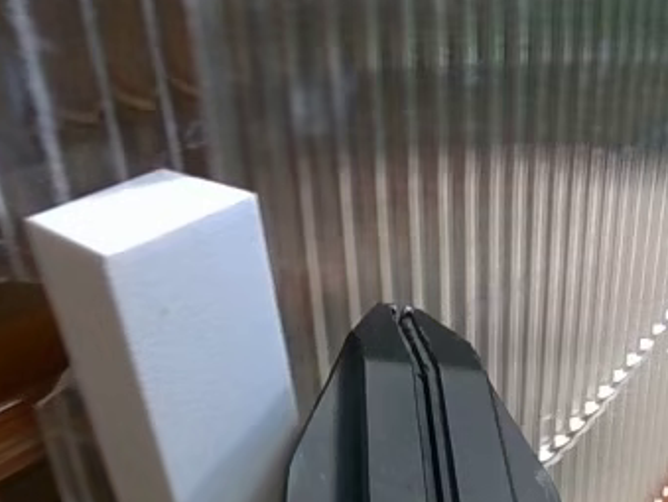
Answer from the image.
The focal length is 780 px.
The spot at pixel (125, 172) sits 92 mm from the camera.
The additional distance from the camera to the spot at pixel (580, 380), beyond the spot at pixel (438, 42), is 56 mm.
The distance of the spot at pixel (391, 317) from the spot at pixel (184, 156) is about 36 mm.
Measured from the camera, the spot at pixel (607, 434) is 197 mm away.
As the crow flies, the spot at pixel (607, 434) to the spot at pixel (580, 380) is 28 mm.
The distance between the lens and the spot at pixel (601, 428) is 194 mm.
